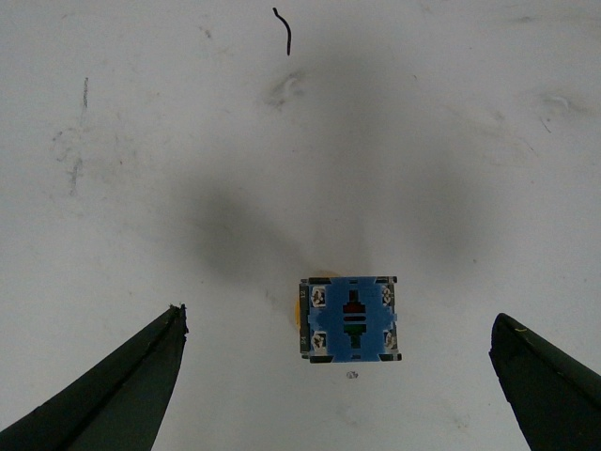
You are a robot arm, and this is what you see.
**Determine whether the spot at <519, 32> is located at a distance greater than 10 cm from the camera. True or false?**
true

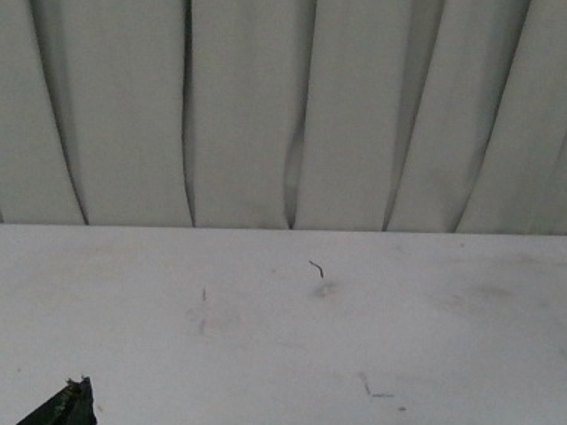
**Determine whether the spot at <222, 300> is located at a distance greater than 110 cm from the camera. True or false?**
false

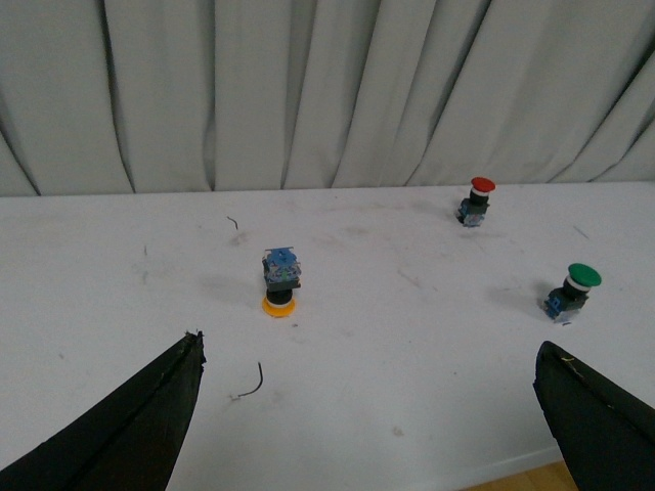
**Determine whether the spot at <389, 36> is located at a distance greater than 80 cm from the camera. True or false?**
false

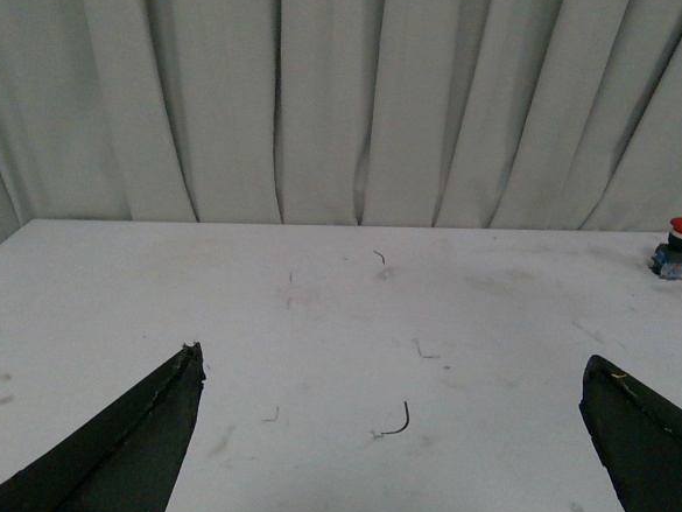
**Determine whether the spot at <477, 458> is located at a distance greater than 60 cm from the camera. True or false?**
false

